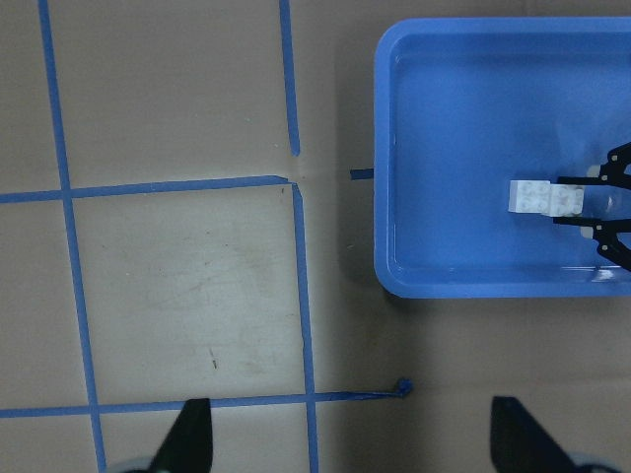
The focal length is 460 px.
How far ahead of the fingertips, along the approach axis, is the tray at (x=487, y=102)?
31.9 centimeters.
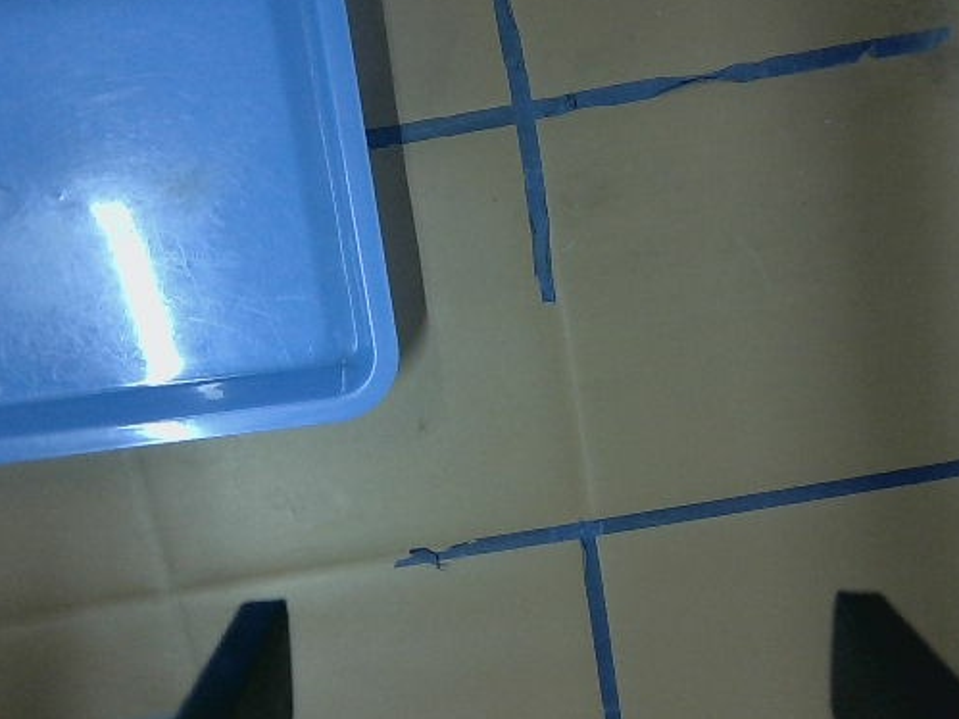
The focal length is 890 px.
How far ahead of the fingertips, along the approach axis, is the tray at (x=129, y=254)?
31.8 centimeters.
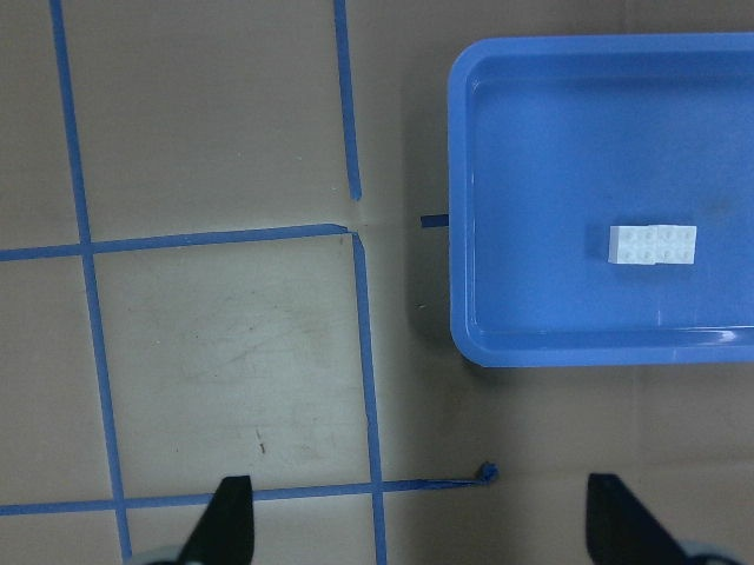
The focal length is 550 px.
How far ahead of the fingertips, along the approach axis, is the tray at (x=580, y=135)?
32.4 centimeters.
